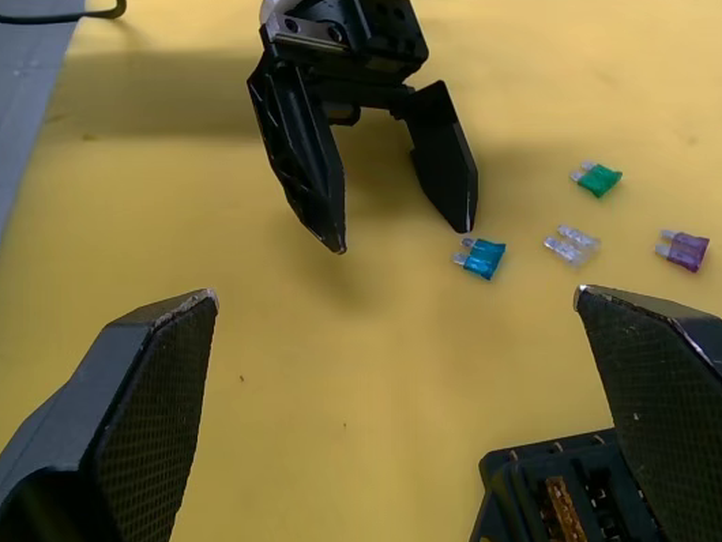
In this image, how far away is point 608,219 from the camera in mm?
247

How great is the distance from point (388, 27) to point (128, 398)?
20.5cm

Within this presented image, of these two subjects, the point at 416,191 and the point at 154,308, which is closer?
the point at 154,308

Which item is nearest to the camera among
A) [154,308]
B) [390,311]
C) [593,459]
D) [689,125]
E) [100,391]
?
[100,391]

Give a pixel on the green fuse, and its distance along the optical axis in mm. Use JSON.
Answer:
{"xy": [597, 179], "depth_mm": 253}

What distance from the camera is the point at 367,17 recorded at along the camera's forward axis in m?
0.22

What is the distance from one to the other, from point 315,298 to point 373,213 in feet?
0.17

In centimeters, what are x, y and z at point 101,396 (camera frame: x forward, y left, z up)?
(6.4, 3.2, -1.5)

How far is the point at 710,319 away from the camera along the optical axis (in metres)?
0.08

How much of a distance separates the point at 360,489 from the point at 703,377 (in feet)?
0.41

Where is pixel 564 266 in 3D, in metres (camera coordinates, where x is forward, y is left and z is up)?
(0.230, -0.088, 0.002)

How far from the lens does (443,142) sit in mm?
242

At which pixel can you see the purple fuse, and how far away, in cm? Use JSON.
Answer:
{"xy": [685, 249], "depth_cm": 22.9}

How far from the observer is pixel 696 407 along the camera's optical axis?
0.234ft

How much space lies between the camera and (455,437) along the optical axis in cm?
18.4

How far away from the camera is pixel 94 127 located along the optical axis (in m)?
0.28

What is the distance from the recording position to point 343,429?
184 mm

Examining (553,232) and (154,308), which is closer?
(154,308)

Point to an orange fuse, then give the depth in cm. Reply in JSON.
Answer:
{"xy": [567, 516], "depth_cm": 13.9}

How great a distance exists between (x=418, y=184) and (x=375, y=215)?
0.03m
